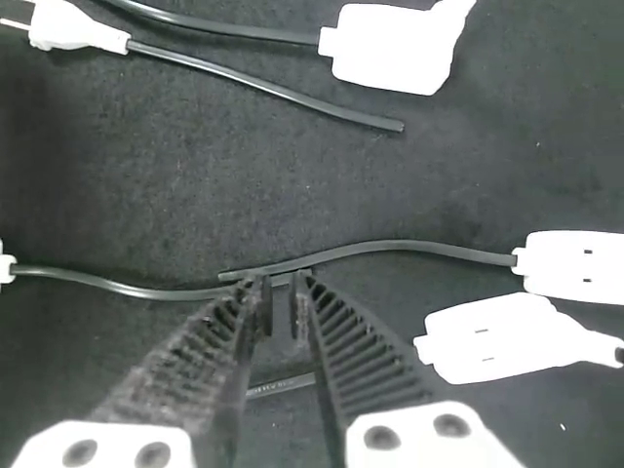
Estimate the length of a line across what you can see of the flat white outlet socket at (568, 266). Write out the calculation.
True span ~ 2.8 cm
Edge pixels: (567, 299), (570, 230)
Span in pixels = sqrt((570 - 567)**2 + (299 - 230)**2) = 69 px
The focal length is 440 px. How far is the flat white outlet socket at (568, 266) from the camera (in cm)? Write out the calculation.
Depth = focal length * true span / span in pixels = 440 * 2.8 / 69 = 17.9 cm
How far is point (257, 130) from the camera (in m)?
0.202
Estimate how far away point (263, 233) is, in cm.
19.8
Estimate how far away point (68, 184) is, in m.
0.201
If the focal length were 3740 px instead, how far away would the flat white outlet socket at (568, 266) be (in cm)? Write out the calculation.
Depth = focal length * true span / span in pixels = 3740 * 2.8 / 69 = 151.8 cm
